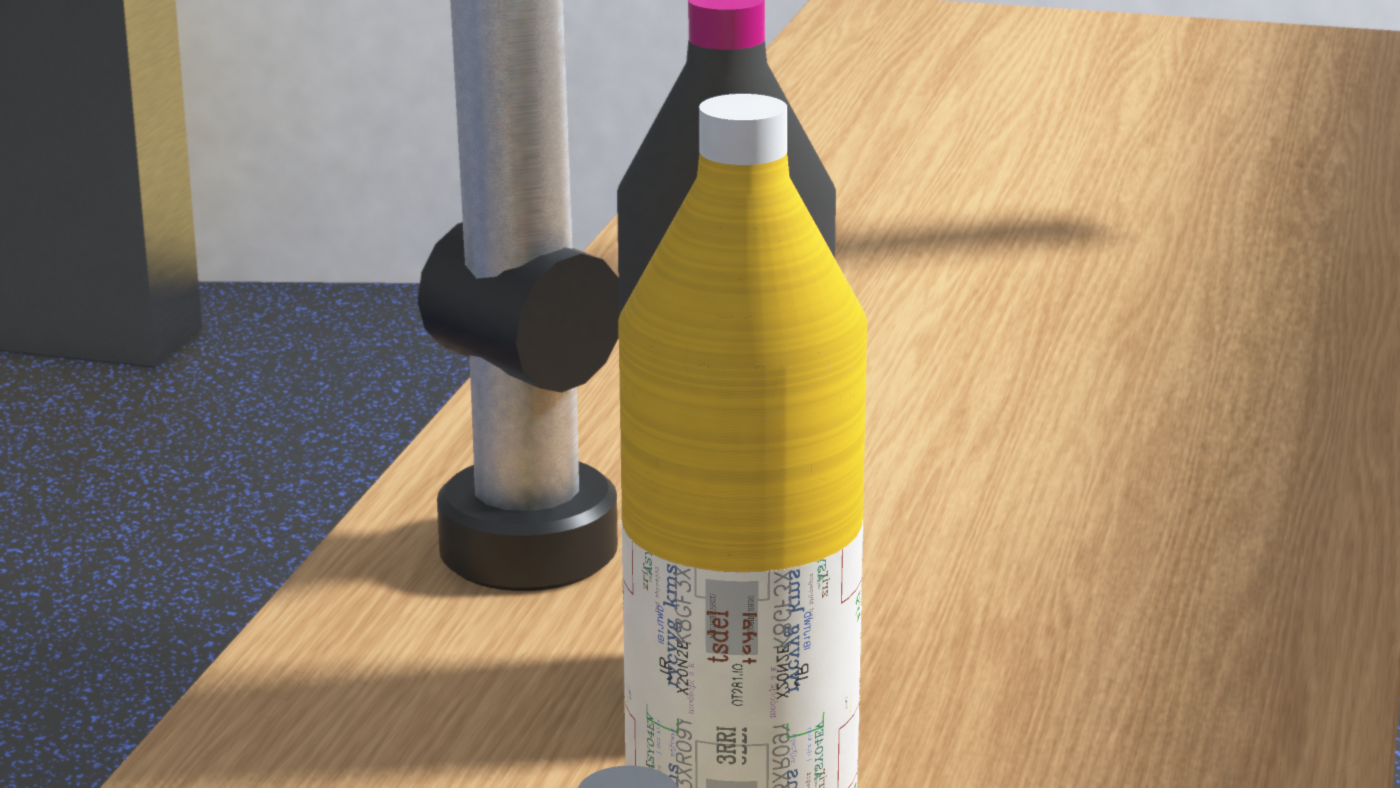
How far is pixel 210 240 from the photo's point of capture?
424.6cm

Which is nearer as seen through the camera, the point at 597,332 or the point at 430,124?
the point at 597,332

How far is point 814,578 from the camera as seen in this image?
96.4 cm

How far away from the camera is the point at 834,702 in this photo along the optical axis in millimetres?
992

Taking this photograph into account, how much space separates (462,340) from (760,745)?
33.7 centimetres

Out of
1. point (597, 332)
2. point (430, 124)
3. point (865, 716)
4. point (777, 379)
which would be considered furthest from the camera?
point (430, 124)

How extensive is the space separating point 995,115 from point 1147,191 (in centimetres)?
18.8

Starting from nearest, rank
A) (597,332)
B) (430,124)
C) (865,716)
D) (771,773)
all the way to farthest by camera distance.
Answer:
(771,773), (865,716), (597,332), (430,124)

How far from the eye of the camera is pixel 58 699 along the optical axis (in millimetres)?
3060

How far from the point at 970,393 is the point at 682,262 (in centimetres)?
58.0

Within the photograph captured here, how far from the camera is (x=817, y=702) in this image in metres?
0.985

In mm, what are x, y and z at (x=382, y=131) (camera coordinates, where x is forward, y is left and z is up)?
(4167, 485, 401)

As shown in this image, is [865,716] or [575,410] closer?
[865,716]

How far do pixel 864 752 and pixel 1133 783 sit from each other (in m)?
0.112

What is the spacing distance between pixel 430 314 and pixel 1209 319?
536 millimetres

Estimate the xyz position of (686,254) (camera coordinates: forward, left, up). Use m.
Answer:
(0.935, 0.005, 0.048)

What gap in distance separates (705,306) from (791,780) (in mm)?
185

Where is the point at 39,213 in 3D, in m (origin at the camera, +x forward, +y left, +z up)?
(3.896, 0.944, 0.258)

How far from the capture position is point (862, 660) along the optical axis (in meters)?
1.216

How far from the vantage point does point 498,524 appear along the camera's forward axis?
1266 millimetres

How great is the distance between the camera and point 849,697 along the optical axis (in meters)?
1.002

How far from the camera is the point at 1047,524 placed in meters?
1.342

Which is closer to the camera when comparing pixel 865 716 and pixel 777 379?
pixel 777 379
